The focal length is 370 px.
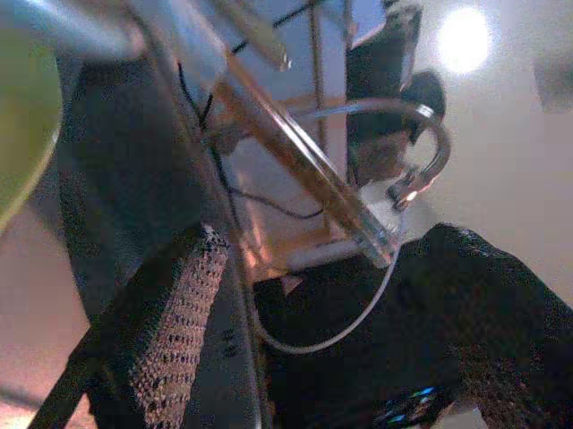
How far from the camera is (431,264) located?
0.318ft

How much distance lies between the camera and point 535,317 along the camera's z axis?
6.4 cm

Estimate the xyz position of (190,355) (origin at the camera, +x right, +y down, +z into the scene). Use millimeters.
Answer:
(-21, 30, 79)

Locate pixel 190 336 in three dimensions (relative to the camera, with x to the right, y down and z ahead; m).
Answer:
(-0.021, 0.026, 0.079)

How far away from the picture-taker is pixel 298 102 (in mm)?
556

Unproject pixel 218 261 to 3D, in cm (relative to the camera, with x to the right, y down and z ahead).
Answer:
(-2.0, 1.2, 10.2)

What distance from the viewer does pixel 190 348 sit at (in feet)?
0.259

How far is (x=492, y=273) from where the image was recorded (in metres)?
0.076

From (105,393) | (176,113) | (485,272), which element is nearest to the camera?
(105,393)

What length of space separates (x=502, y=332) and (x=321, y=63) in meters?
0.516

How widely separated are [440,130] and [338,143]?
0.646 feet

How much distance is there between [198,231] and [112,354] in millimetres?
40

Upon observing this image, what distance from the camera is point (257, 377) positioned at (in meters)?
0.536

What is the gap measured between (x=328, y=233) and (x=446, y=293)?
0.710 meters

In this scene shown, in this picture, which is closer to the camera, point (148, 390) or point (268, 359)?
point (148, 390)

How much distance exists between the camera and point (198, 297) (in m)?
0.085

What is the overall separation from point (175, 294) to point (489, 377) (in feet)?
0.212

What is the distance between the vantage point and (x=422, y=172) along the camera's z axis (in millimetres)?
427

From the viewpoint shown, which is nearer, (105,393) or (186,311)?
(105,393)

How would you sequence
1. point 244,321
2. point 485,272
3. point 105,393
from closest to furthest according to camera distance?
point 105,393 < point 485,272 < point 244,321

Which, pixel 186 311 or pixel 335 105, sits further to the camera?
pixel 335 105

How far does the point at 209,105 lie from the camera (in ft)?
1.727
